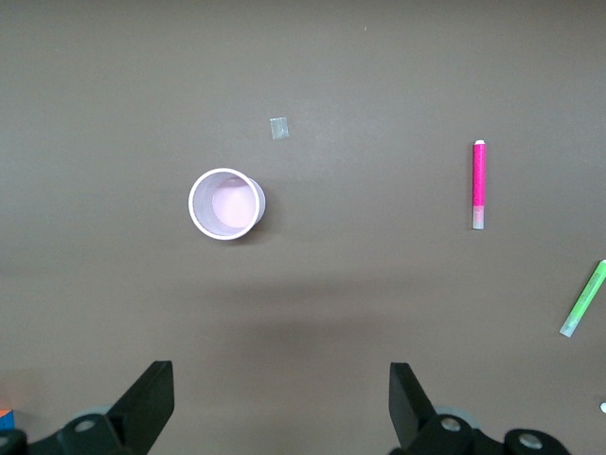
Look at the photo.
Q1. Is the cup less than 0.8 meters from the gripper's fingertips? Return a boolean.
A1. True

